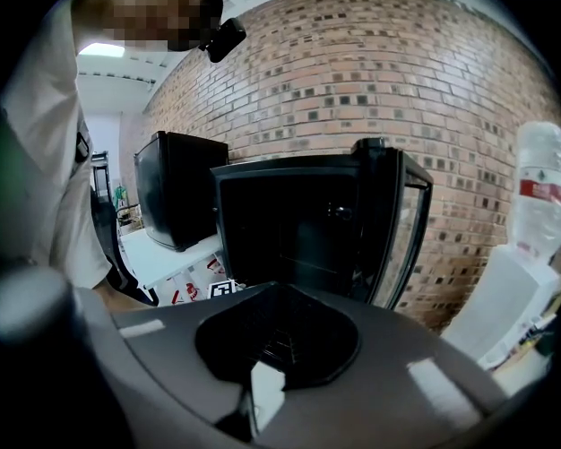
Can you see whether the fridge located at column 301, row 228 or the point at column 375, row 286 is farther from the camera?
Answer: The fridge located at column 301, row 228 is farther.
